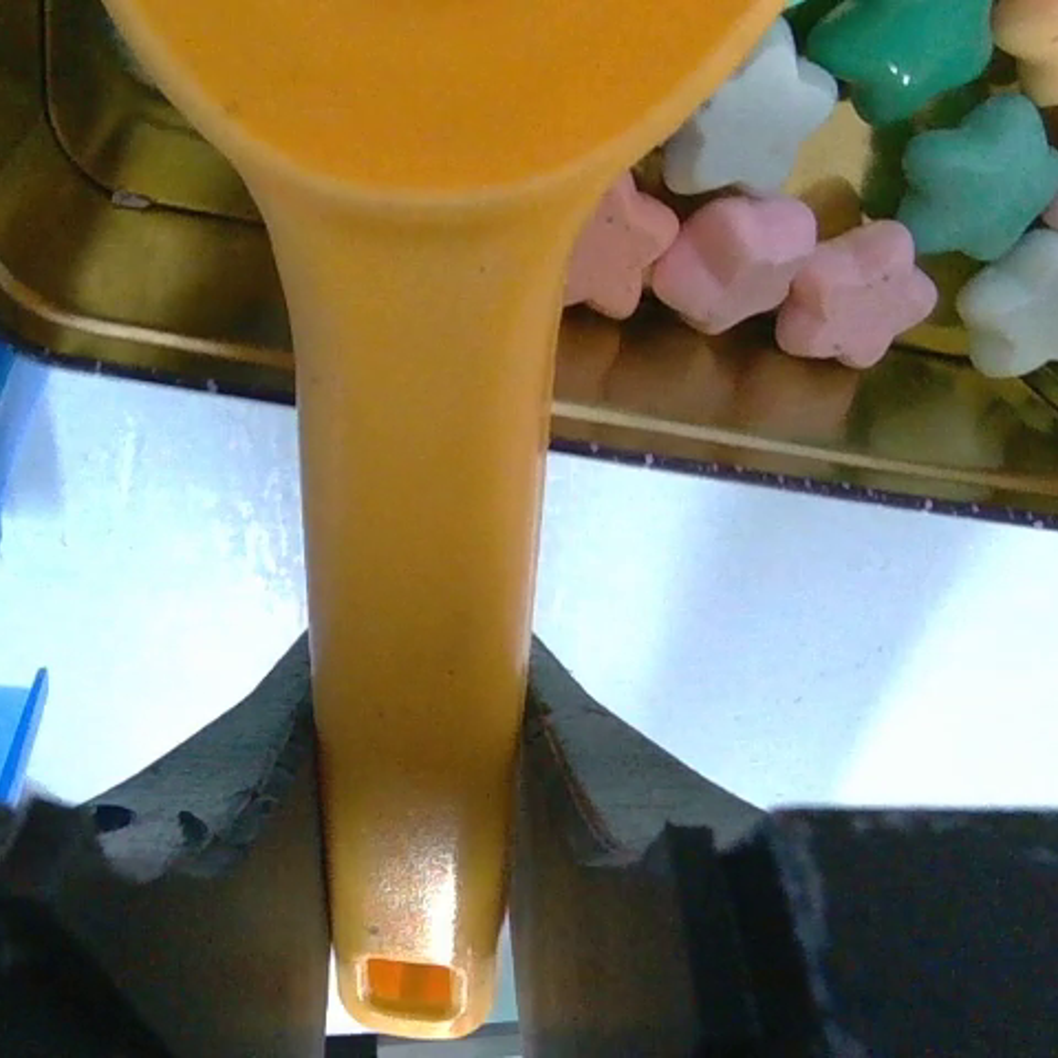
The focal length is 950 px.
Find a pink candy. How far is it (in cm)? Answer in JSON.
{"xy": [735, 258], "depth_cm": 13.6}
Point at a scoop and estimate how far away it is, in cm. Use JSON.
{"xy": [430, 126], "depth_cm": 7.1}
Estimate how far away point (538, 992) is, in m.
0.091
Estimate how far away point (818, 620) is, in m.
0.217
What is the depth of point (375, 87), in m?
0.070
